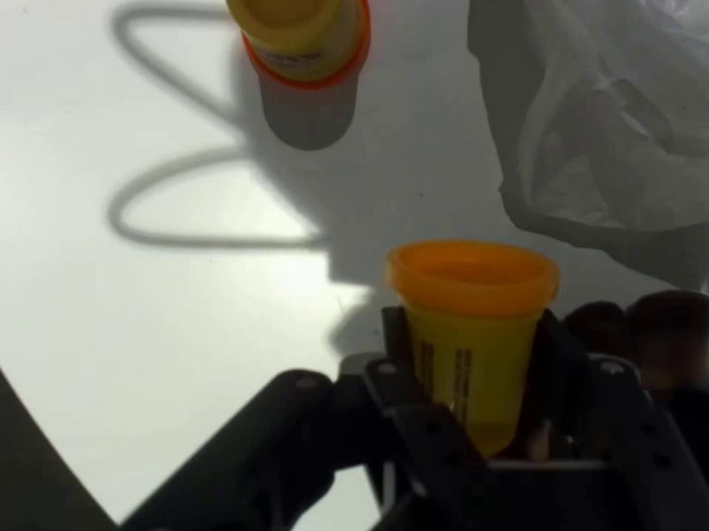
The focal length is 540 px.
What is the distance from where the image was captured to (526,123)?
220mm

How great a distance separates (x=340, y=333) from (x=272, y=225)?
0.191 ft

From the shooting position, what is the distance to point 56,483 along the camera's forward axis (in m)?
1.098

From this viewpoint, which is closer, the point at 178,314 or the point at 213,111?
the point at 213,111

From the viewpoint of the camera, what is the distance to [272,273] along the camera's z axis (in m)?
0.245

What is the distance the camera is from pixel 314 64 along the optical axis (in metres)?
0.194

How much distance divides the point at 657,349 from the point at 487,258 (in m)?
0.076

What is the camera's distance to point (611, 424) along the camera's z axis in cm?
9.6

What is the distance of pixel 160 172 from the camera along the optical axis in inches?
9.34

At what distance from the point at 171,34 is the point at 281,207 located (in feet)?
0.270

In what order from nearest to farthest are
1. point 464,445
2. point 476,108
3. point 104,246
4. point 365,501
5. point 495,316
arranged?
point 464,445
point 495,316
point 476,108
point 104,246
point 365,501

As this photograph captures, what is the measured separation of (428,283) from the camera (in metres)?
0.149

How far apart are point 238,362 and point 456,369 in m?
0.133

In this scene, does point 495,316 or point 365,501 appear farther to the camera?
point 365,501

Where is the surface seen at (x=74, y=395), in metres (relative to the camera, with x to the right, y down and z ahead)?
(-0.134, 0.063, 0.263)

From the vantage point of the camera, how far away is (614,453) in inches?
3.53

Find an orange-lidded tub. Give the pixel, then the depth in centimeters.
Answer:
(474, 343), 14.8 centimeters

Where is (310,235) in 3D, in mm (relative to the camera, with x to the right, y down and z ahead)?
(-19, -13, 240)
